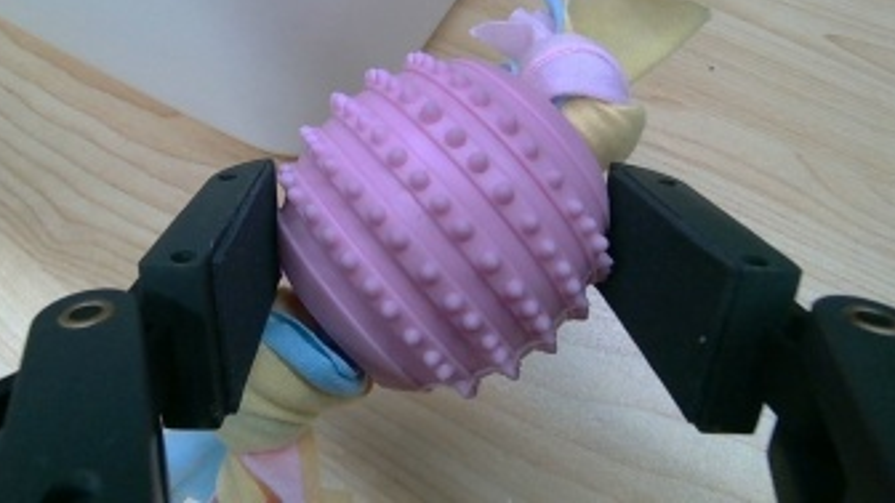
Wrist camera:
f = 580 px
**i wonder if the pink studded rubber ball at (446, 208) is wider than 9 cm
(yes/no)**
No

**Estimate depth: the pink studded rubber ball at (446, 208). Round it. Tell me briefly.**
The z-distance from the camera to the pink studded rubber ball at (446, 208) is 0.08 m.

